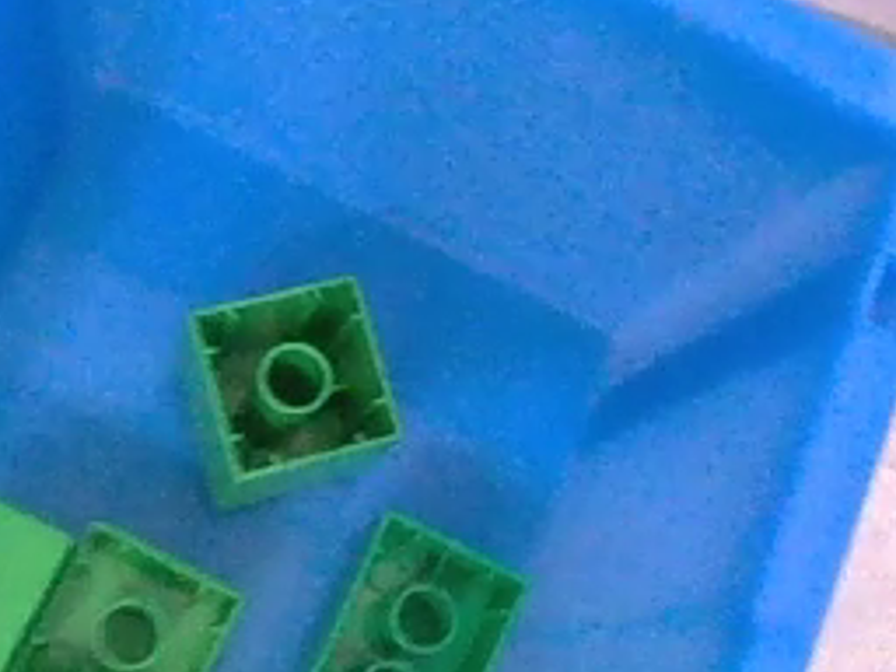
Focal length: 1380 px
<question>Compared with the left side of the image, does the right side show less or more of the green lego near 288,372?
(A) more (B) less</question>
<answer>(B)</answer>
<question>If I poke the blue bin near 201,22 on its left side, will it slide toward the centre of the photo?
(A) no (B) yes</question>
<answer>(B)</answer>
